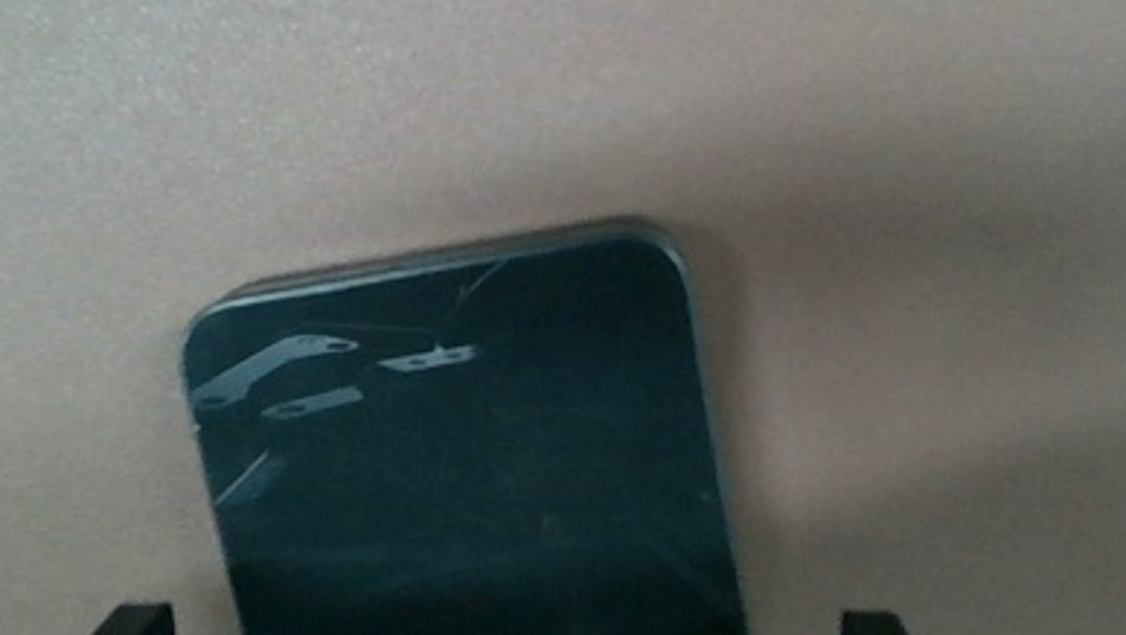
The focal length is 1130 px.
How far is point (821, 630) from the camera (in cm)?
17.5
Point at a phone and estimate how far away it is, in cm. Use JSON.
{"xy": [475, 528], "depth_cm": 16.0}
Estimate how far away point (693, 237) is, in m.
0.168
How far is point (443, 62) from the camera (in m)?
0.166
